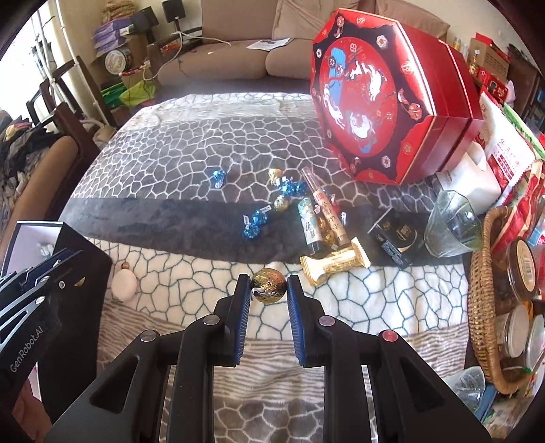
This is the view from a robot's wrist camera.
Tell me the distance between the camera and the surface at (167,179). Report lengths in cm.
34.6

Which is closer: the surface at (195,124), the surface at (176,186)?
surface at (176,186)

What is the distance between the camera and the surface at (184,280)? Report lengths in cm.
25.2

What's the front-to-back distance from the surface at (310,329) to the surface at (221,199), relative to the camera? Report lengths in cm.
23.8

